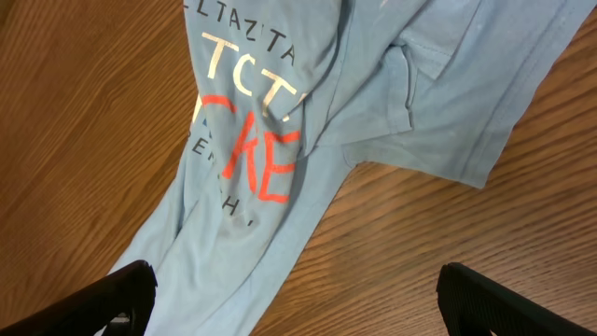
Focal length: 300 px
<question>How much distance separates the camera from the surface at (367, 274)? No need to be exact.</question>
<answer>25 cm.</answer>
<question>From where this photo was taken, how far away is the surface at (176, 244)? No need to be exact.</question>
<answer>32 cm.</answer>
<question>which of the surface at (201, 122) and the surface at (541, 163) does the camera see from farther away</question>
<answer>The surface at (201, 122).</answer>
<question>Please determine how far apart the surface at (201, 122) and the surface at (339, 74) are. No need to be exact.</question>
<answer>14 cm.</answer>
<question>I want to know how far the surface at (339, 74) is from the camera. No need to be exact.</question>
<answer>22 cm.</answer>
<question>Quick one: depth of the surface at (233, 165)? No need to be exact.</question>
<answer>26 cm.</answer>
